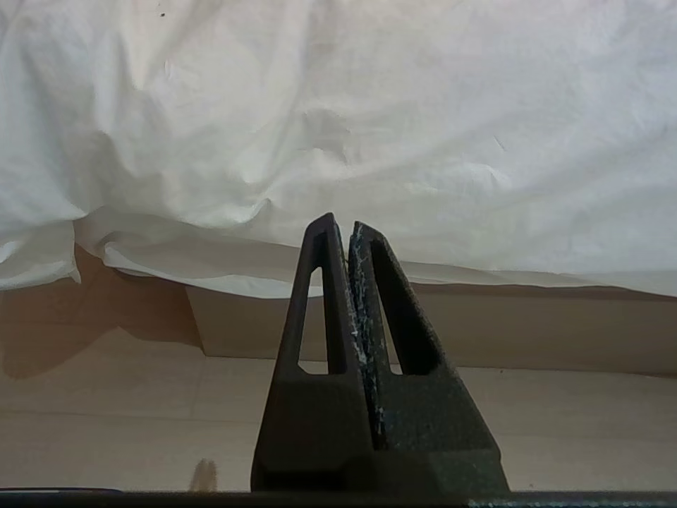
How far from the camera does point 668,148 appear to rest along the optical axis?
433 mm

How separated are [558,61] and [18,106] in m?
0.494

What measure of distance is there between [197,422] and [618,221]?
0.683m

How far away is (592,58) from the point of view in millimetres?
418

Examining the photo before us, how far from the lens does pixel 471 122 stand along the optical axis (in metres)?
0.429

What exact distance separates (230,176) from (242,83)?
0.290 ft

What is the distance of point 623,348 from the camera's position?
31.79 inches

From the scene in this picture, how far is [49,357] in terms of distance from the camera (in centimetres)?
84.5

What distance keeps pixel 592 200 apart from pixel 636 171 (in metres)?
0.044

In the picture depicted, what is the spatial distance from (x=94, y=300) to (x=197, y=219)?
0.647 metres

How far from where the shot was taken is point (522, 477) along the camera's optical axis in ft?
2.393

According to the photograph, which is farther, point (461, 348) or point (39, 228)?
point (461, 348)

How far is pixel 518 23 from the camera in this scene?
42.0 centimetres

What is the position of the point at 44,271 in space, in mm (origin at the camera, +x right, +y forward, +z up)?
(-346, 514, -21)

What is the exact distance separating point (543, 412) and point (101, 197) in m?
0.772

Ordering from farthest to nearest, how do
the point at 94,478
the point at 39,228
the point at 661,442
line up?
the point at 661,442 → the point at 94,478 → the point at 39,228

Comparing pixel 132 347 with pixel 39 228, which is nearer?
pixel 39 228

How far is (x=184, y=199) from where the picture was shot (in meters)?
0.437

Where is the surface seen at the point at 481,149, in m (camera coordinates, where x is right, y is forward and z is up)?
(0.133, 0.433, 0.098)

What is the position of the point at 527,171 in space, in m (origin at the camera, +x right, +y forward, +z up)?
(0.178, 0.439, 0.077)

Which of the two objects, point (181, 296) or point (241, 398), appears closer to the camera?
point (241, 398)

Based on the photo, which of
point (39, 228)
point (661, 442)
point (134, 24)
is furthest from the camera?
point (661, 442)

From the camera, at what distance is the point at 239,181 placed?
17.29 inches
